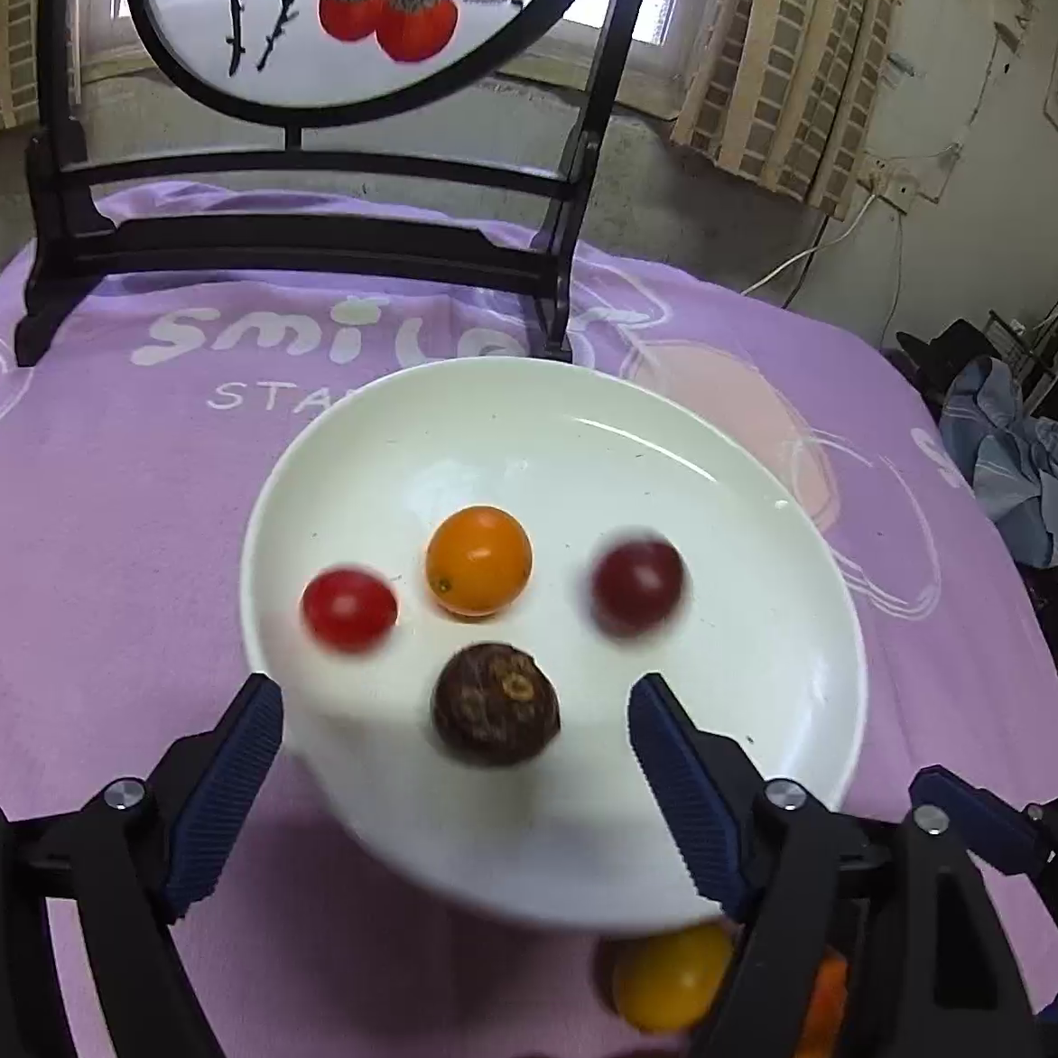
After applying np.flipud to the image, which would appear lower, the dark wrinkled fruit at [495, 706] or the yellow-green fruit at [665, 979]?
the dark wrinkled fruit
Poking the dark wrinkled fruit at [495, 706] so it drifts away from the yellow-green fruit at [665, 979]: left or right side, as the camera sees it?
right
If this photo were flipped left-to-right, would the small orange fruit at [479, 552] appear to the left or right of the yellow-green fruit at [665, 979]?
right
In top-left-origin pixel coordinates, is the y of the yellow-green fruit at [665, 979] minus the y of the dark wrinkled fruit at [495, 706] negative or positive?
positive
